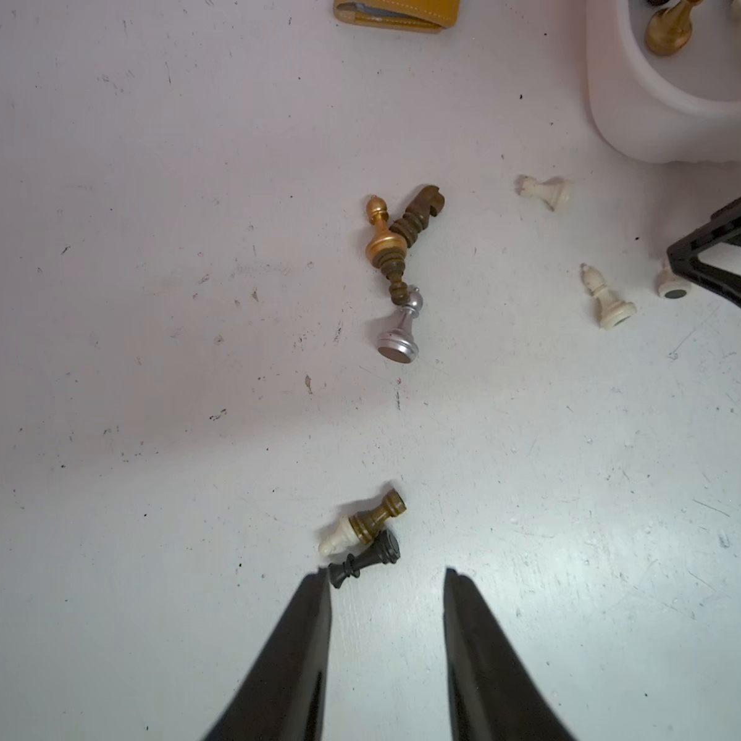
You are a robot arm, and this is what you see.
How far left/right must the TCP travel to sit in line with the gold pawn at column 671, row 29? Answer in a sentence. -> In the left-right direction, the gold pawn at column 671, row 29 is displaced from the claw by 17.1cm right.
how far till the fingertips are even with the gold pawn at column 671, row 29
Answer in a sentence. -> Ignoring sideways offset, the gold pawn at column 671, row 29 is ahead of the fingertips along the approach axis by 24.0cm.
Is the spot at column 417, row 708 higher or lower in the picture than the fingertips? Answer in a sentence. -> The spot at column 417, row 708 is lower in the picture.
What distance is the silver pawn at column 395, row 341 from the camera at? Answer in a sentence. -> In camera coordinates, the silver pawn at column 395, row 341 has a depth of 23.3cm.
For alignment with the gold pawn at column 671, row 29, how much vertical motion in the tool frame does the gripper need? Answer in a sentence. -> In the wrist camera image, the vertical offset of the gold pawn at column 671, row 29 from the gripper's pointing line is 14.3cm up.
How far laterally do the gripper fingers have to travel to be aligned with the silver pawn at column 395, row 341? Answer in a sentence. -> The side offset from the fingertips to the silver pawn at column 395, row 341 works out to 0.7cm right.
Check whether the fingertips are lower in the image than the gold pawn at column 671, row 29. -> Yes.
